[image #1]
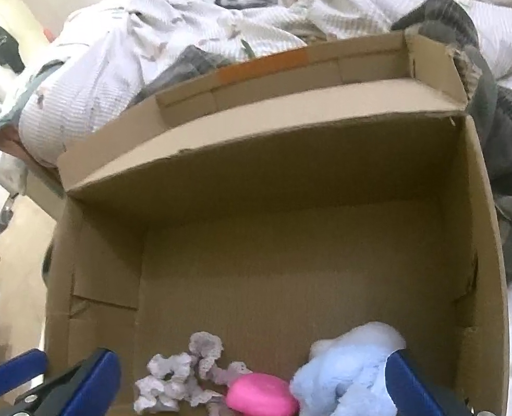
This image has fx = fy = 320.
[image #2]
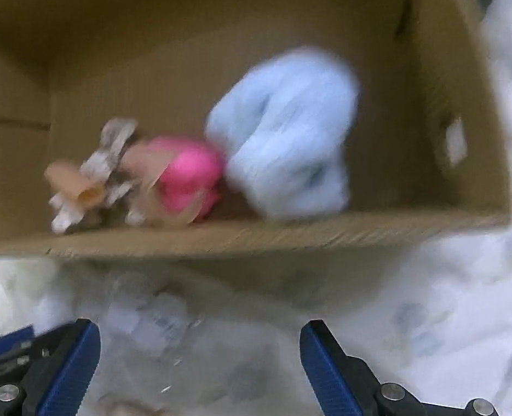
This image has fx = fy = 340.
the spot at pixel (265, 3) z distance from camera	187 millimetres
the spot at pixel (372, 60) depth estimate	169 millimetres
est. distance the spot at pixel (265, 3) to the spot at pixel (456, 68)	138 millimetres
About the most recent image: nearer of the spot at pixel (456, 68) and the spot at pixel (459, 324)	The spot at pixel (456, 68)
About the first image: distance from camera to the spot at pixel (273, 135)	167 millimetres
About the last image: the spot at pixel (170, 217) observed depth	183 millimetres
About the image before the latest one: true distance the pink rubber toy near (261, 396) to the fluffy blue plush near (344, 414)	73 millimetres
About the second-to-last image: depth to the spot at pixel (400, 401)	83 millimetres
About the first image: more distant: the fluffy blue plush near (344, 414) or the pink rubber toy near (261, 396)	The pink rubber toy
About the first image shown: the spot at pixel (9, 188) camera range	2215 millimetres
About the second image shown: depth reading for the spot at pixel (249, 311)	172 millimetres
